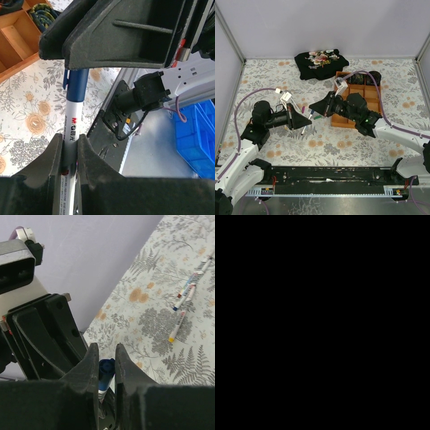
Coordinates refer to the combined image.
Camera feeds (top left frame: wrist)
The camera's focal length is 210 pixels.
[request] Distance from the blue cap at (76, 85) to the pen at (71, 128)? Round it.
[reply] 3 cm
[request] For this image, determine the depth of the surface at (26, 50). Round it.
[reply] 41 cm
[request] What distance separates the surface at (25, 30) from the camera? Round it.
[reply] 41 cm
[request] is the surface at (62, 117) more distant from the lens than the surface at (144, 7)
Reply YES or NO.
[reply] YES
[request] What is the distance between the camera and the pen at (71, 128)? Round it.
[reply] 12 cm
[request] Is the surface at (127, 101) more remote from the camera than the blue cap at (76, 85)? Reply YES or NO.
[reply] YES
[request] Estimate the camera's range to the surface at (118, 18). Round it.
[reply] 12 cm
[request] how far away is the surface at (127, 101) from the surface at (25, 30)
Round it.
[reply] 31 cm
